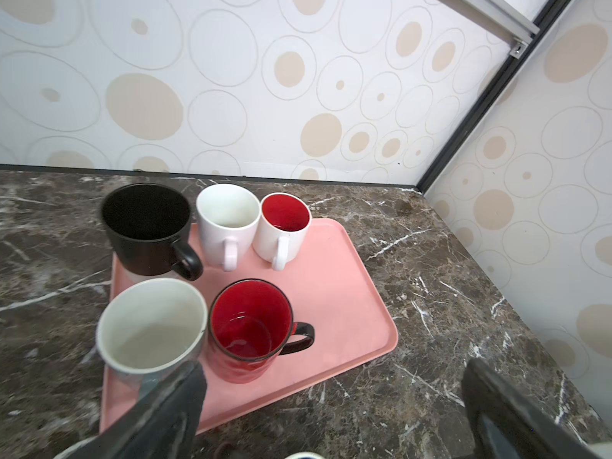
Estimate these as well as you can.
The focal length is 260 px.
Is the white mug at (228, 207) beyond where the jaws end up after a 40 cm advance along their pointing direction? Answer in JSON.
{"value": false}
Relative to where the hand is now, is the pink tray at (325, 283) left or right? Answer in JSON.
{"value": "left"}
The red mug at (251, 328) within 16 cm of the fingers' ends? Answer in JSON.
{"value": false}
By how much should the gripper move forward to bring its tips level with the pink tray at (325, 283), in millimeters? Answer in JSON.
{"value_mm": 300}
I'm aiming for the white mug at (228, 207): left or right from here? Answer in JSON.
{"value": "left"}
